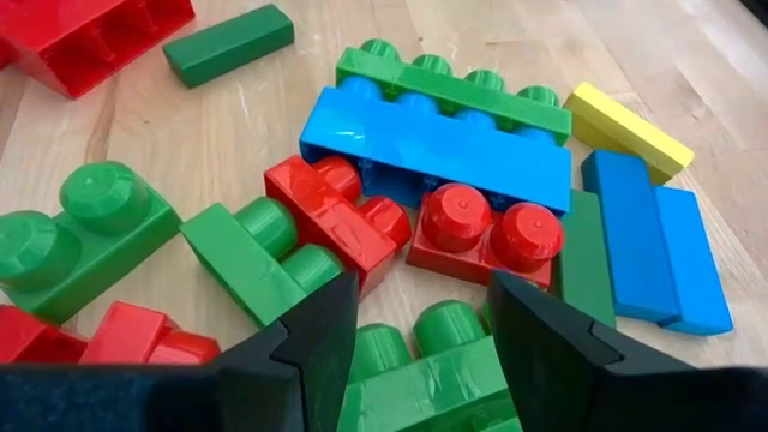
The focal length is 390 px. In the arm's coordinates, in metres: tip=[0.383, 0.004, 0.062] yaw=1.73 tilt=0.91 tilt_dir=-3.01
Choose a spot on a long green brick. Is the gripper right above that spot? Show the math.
Long green brick: at (372, 61)
Going straight down, the gripper lands at: (408, 338)
Gap right in the picture ≈ -0.018 m
Gap up in the picture ≈ 0.139 m
Picture right, in the arm's axes = (cos(yaw), sin(yaw)) = (cos(1.73), sin(1.73)) = (-0.159, 0.987)
Picture up, in the arm's axes = (-sin(yaw), cos(yaw)) = (-0.987, -0.159)
Move = gap right × picture right + gap up × picture up = -0.018 × (-0.159, 0.987) + 0.139 × (-0.987, -0.159) = (-0.134, -0.040) m
Target = tip + move = (0.383, 0.004) + (-0.134, -0.040) = (0.249, -0.036) m
Length of the move = √((-0.134)² + (-0.040)²) = 0.140 m
Lined up (within 0.02 m)? 0.140 ≥ 0.02, so no
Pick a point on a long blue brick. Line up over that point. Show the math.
Long blue brick: at (615, 173)
Going straight down, the gripper lands at: (408, 338)
Gap right in the picture ≈ 0.114 m
Gap up in the picture ≈ 0.090 m
Picture right, in the arm's axes = (cos(yaw), sin(yaw)) = (cos(1.73), sin(1.73)) = (-0.159, 0.987)
Picture up, in the arm's axes = (-sin(yaw), cos(yaw)) = (-0.987, -0.159)
Move = gap right × picture right + gap up × picture up = 0.114 × (-0.159, 0.987) + 0.090 × (-0.987, -0.159) = (-0.107, 0.098) m
Target = tip + move = (0.383, 0.004) + (-0.107, 0.098) = (0.276, 0.102) m
Length of the move = √((-0.107)² + 0.098²) = 0.145 m
Already lined up (within 0.02 m)? 0.145 ≥ 0.02, so no
